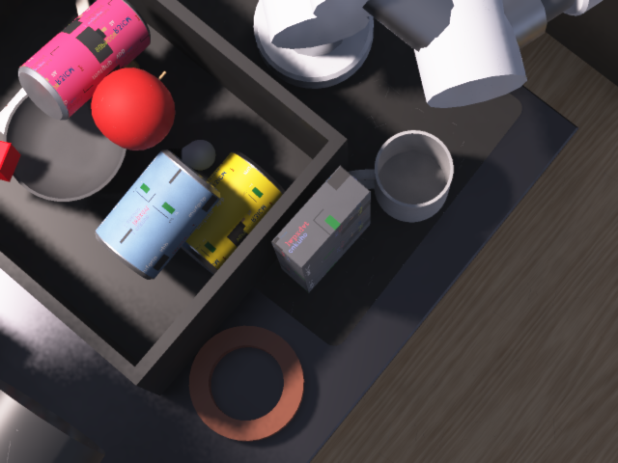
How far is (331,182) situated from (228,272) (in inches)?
4.97

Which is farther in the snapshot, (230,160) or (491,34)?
(230,160)

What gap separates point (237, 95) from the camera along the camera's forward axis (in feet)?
5.303

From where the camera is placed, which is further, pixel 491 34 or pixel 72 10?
pixel 72 10

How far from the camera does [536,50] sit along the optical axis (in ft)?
8.516

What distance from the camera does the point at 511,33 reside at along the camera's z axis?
1.422 m

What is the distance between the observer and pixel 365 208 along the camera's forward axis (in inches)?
58.38

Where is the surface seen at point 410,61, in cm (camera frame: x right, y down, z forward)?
(10.7, -17.9, 163.3)

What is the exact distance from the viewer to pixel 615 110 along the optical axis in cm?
257.4

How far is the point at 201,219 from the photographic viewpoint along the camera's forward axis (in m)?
1.502

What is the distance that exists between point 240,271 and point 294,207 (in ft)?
0.257

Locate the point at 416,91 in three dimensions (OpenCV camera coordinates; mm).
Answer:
(113, -147, 1628)

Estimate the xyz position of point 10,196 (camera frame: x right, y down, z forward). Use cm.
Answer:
(-31.2, -3.7, 162.2)

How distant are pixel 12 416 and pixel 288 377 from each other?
53.4 centimetres

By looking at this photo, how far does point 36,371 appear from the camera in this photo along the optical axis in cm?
159.5

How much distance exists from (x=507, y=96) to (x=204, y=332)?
40.3cm

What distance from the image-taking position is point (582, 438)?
98.02 inches

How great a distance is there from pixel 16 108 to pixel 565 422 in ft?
4.159

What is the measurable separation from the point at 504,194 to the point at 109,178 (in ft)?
1.339

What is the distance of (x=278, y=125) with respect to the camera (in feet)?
5.220

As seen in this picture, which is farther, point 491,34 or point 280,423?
point 280,423
